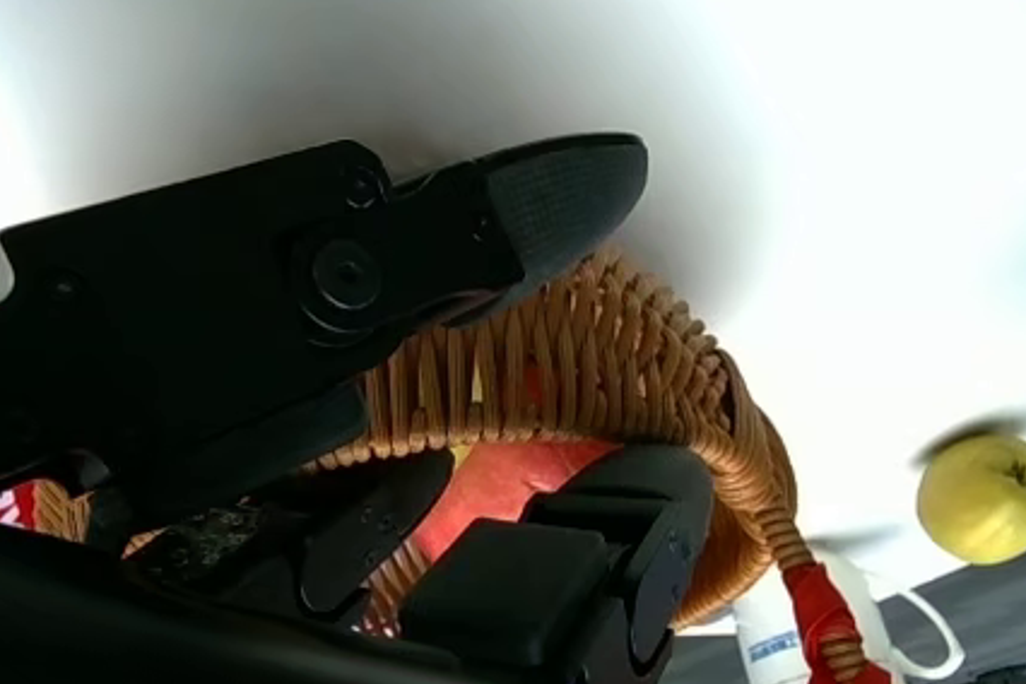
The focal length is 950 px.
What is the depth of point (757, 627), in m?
0.56
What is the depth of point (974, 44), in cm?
24.1
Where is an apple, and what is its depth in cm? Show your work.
Pixel: (986, 499)
Opposite edges: (987, 434), (987, 562)
Apparent span = 562 − 434 = 128 px
Physical span ≈ 6.1 cm
Depth = focal length × physical span ÷ apparent span = 950 × 6.1 ÷ 128 = 45.3 cm
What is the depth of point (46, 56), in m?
0.20
